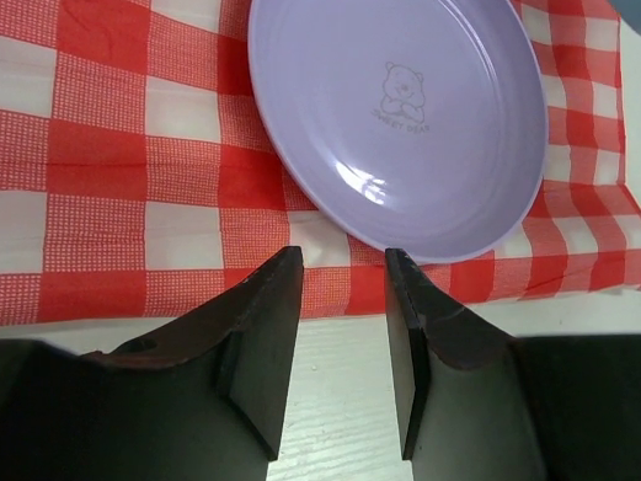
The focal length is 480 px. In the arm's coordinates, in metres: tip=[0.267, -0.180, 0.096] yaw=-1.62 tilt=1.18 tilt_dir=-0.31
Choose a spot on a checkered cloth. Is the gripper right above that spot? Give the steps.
Checkered cloth: at (134, 190)
Going straight down, the gripper lands at: (264, 275)
Error right in the picture ≈ -0.058 m
Error up in the picture ≈ 0.029 m
Picture right, in the arm's axes = (cos(yaw), sin(yaw)) = (cos(-1.62), sin(-1.62)) = (-0.049, -0.999)
Picture up, in the arm's axes = (-sin(yaw), cos(yaw)) = (0.999, -0.049)
Move = error right * picture right + error up * picture up = -0.058 * (-0.049, -0.999) + 0.029 * (0.999, -0.049) = (0.032, 0.057) m
New position = tip + move = (0.267, -0.180) + (0.032, 0.057) = (0.299, -0.123) m
Distance to move = sqrt(0.032^2 + 0.057^2) = 0.065 m
Lined up (within 0.02 m)? 0.065 >= 0.02, so no
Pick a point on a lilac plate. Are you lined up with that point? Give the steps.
Lilac plate: at (396, 76)
Going straight down, the gripper lands at: (264, 275)
Error right in the picture ≈ 0.074 m
Error up in the picture ≈ 0.116 m
Picture right, in the arm's axes = (cos(yaw), sin(yaw)) = (cos(-1.62), sin(-1.62)) = (-0.049, -0.999)
Picture up, in the arm's axes = (-sin(yaw), cos(yaw)) = (0.999, -0.049)
Move = error right * picture right + error up * picture up = 0.074 * (-0.049, -0.999) + 0.116 * (0.999, -0.049) = (0.112, -0.080) m
New position = tip + move = (0.267, -0.180) + (0.112, -0.080) = (0.379, -0.260) m
Distance to move = sqrt(0.112^2 + (-0.080)^2) = 0.138 m
Lined up (within 0.02 m)? 0.138 >= 0.02, so no
